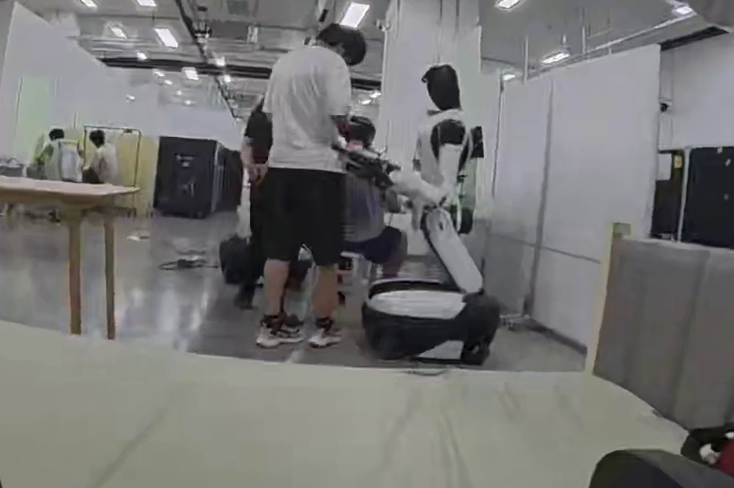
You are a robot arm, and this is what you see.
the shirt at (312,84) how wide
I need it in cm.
Looks like 44 centimeters.
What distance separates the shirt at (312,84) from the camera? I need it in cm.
Depth: 250 centimeters.
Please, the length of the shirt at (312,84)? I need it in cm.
I'd say 64 centimeters.
